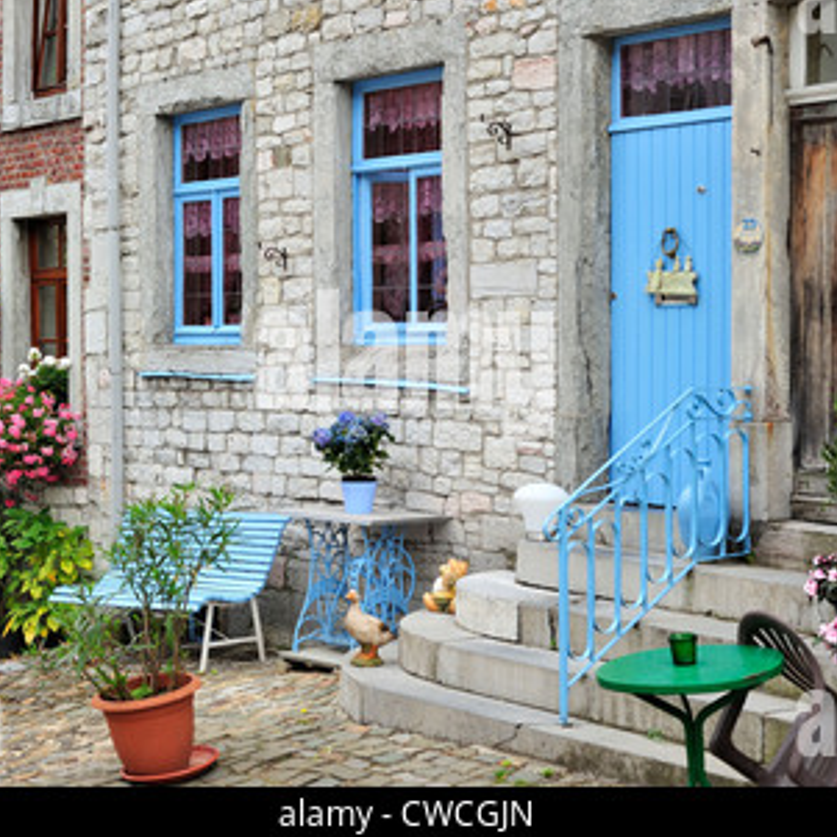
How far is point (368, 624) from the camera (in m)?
7.41
